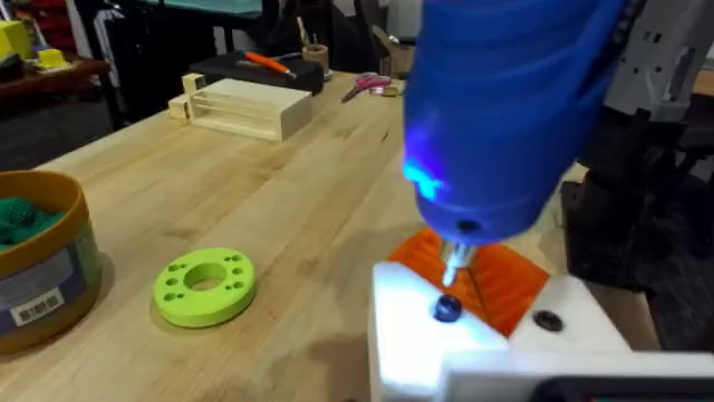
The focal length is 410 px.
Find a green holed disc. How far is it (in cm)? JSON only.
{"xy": [205, 284], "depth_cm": 38.7}
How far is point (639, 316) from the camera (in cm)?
37.7
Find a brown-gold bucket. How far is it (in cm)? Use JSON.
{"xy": [40, 268], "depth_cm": 29.7}
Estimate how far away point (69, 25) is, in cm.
322.3
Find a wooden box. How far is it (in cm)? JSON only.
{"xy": [241, 106], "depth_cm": 68.5}
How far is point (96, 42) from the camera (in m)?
2.104
